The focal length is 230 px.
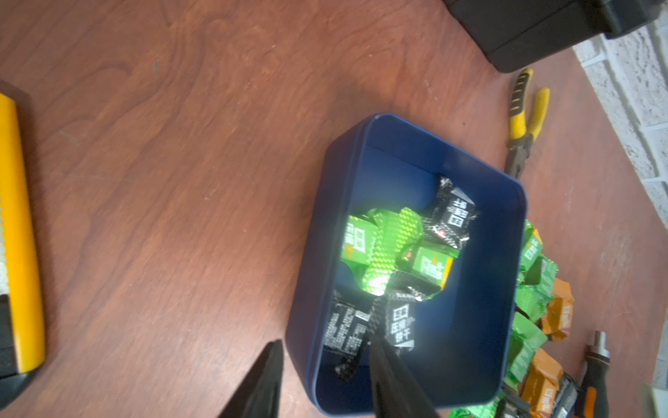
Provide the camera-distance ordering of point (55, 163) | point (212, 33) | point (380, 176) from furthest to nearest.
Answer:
point (380, 176) → point (212, 33) → point (55, 163)

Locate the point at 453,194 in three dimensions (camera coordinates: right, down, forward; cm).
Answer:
(12.0, -1.7, 22.8)

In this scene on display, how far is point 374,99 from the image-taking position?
0.721ft

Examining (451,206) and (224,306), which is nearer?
(224,306)

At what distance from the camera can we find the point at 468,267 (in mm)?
252

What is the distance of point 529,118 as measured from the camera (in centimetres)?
31.7

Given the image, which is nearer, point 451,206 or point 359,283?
point 359,283

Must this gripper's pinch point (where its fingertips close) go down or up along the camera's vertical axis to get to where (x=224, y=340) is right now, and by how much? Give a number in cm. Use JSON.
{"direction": "down", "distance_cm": 3.6}

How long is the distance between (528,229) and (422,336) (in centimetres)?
19.0

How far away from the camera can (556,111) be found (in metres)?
0.349

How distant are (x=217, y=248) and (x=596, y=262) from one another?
0.590m

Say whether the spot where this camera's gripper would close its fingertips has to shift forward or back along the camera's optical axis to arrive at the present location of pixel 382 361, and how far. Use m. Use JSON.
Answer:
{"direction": "back", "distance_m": 0.018}

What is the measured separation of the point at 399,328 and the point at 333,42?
0.238 meters

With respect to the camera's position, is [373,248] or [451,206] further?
[451,206]

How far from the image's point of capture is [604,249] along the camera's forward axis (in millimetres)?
412

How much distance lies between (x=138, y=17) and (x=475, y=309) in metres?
0.351

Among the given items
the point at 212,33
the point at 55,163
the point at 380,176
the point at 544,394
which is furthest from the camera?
the point at 544,394

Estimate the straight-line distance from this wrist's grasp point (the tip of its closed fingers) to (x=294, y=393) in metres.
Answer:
0.133

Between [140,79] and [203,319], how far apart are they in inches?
6.09

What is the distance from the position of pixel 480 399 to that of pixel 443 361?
41 millimetres

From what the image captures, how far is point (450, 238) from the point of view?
0.224m

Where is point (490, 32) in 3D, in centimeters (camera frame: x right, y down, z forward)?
(17.5, -18.4, 25.5)

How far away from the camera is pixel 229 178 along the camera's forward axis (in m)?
0.170

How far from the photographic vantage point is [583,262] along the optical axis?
38.2 cm

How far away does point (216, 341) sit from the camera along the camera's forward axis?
0.168 m

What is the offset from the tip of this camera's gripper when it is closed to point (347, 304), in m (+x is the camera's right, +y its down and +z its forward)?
(0.014, 0.018, 0.092)

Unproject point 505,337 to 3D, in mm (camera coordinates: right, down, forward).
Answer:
(155, 103, 206)
